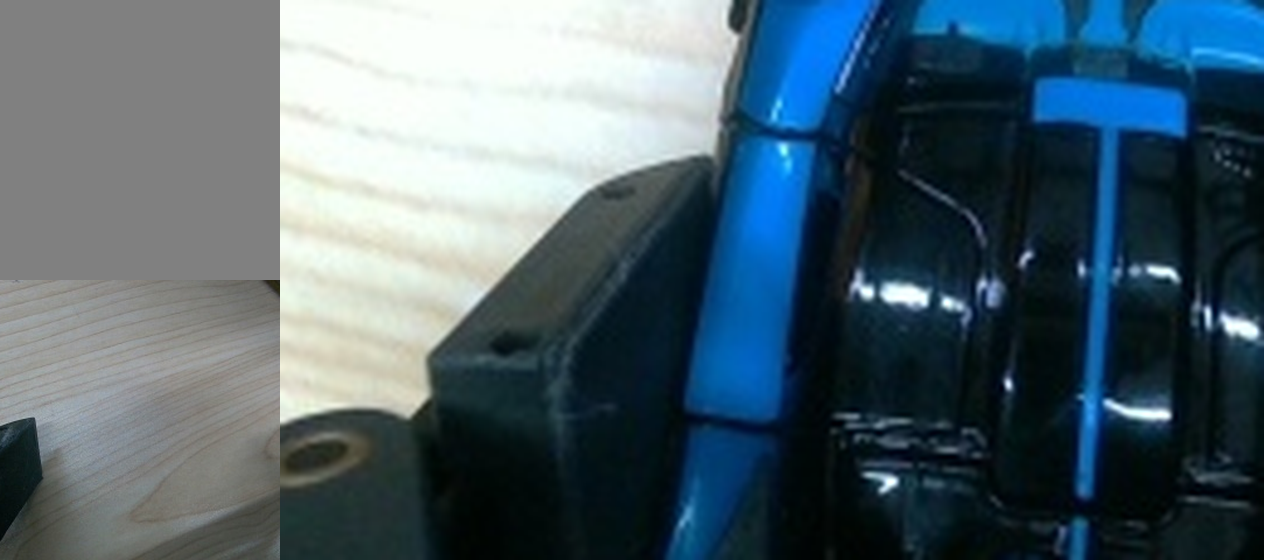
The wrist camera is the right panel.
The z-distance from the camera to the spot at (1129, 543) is 8 cm.
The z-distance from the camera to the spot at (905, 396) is 8 cm.
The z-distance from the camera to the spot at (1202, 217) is 8 cm.
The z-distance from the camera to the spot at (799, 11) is 9 cm.
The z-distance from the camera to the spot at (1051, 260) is 8 cm.
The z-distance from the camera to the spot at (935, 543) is 8 cm.
